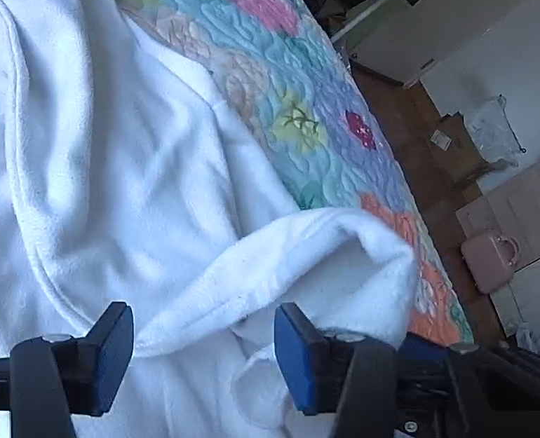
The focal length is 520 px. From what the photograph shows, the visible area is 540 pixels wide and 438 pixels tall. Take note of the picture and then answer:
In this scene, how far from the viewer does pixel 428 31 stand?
2.688 m

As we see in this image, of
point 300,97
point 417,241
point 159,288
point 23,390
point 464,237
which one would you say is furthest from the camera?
point 464,237

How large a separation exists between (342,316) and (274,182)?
0.138 meters

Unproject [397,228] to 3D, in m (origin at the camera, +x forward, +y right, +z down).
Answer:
(0.463, 0.115, 0.009)

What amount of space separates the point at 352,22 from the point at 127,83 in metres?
1.805

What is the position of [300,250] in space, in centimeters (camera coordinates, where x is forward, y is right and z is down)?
(17.8, 1.0, 1.1)

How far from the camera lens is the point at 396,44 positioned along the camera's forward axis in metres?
2.693

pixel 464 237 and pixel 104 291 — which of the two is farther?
pixel 464 237

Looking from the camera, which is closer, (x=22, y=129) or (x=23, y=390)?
(x=23, y=390)

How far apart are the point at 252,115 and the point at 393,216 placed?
0.572 ft

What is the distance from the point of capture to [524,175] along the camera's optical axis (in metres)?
2.538

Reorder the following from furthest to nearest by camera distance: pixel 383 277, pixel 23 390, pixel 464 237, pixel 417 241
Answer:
pixel 464 237
pixel 417 241
pixel 383 277
pixel 23 390

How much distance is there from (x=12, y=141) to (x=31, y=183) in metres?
0.020

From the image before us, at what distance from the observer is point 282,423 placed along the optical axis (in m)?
0.243

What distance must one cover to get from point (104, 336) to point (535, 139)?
9.684 ft

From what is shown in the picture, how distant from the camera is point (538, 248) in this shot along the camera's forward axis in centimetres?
242.6

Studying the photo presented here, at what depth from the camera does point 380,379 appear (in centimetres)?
8.9

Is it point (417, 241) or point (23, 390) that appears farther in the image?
point (417, 241)

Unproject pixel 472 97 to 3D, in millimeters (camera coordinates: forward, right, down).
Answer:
(2883, 1212, -694)

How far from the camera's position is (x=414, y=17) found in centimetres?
249.9

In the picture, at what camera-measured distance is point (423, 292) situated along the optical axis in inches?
17.64

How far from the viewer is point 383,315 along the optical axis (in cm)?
18.3

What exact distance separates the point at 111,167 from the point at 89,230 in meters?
0.035
